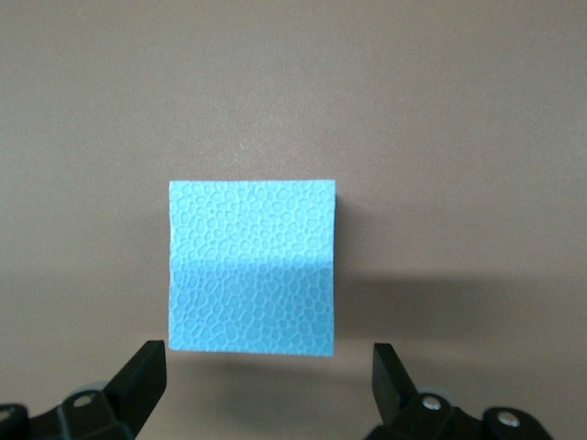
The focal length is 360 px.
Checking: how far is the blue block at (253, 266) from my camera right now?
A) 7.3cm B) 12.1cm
B) 12.1cm
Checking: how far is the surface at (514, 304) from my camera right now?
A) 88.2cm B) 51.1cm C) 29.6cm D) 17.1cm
D) 17.1cm
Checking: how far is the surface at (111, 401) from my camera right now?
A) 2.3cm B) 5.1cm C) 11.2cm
C) 11.2cm
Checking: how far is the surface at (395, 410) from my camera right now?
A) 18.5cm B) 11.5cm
B) 11.5cm
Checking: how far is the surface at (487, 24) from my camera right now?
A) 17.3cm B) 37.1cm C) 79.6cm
A) 17.3cm
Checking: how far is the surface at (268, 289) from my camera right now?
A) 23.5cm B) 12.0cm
B) 12.0cm
